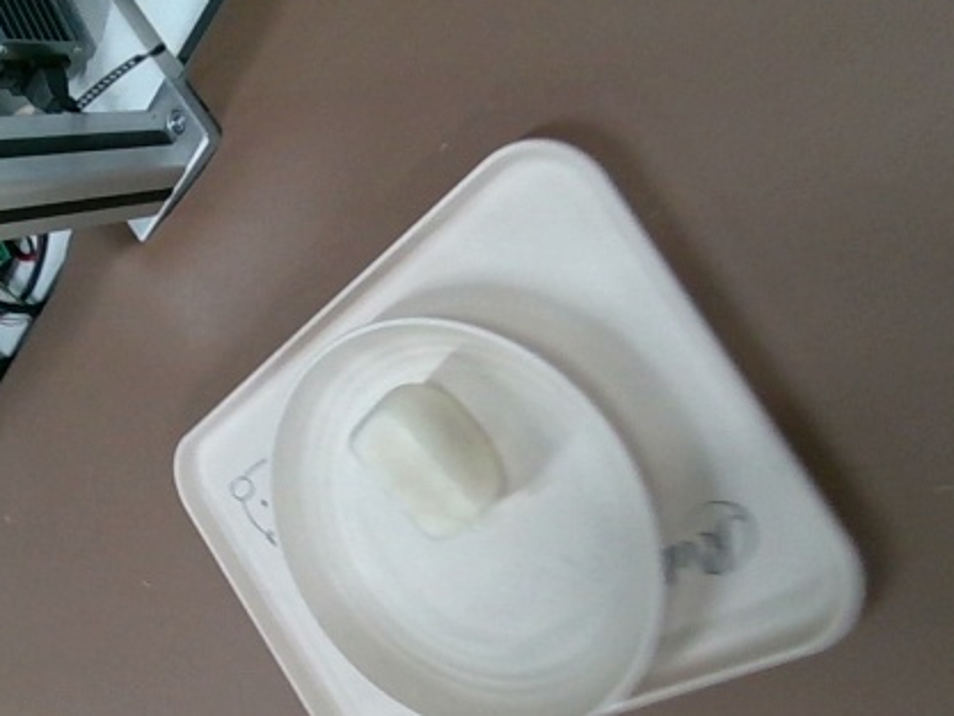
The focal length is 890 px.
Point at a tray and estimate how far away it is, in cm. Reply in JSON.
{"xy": [735, 490], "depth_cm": 33.0}
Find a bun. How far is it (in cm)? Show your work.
Location: (426, 460)
Edge pixels: (382, 398), (482, 512)
Size in pixels = √((482 − 382)² + (512 − 398)²) = 152 px
Real size ≈ 6.6 cm
Distance = focal length × real size ÷ size in pixels = 890 × 6.6 ÷ 152 = 38.6 cm
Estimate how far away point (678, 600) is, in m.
0.355
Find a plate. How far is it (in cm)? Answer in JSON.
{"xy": [534, 630], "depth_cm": 40.1}
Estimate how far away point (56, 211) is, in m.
0.350
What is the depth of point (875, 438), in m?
0.298
